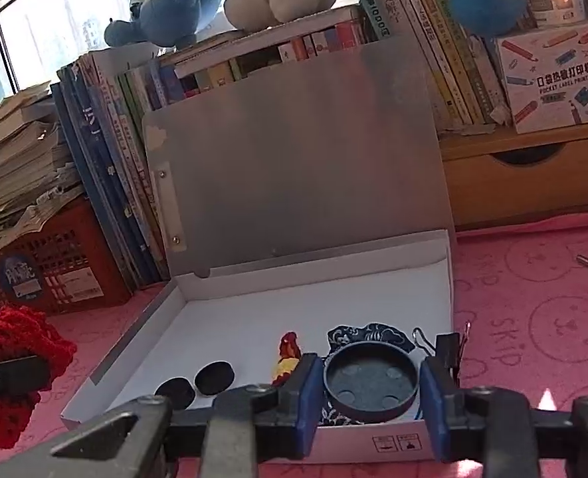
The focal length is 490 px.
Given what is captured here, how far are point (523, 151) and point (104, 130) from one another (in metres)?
0.45

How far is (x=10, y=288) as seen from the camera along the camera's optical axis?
0.67 meters

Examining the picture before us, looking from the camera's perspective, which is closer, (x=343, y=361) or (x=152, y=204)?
(x=343, y=361)

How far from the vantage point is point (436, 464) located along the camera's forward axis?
25.2cm

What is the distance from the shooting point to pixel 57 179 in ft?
1.74

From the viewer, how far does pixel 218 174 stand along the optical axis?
51.7 centimetres

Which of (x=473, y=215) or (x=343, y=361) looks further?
(x=473, y=215)

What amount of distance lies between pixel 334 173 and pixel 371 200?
44mm

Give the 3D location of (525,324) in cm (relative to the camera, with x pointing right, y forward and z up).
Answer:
(16.9, 33.1, -6.3)

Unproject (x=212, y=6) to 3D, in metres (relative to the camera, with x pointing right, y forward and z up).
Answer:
(-0.108, 0.562, 0.285)

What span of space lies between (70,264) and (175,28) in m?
0.32

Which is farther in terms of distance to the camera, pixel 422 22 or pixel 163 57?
pixel 163 57

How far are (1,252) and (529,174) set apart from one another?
0.70 m

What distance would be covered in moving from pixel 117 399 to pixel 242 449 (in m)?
0.38

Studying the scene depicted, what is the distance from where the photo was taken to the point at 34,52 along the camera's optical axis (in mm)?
790

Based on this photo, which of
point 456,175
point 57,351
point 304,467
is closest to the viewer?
point 57,351

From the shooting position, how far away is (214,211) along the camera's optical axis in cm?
52.5

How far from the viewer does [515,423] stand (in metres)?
0.08

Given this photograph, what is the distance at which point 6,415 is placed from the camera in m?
0.22

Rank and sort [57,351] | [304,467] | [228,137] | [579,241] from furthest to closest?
[228,137]
[579,241]
[304,467]
[57,351]

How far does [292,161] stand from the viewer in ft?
1.60

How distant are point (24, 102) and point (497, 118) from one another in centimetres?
53.5

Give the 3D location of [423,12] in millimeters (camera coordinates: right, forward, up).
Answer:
(127, 463, 236)
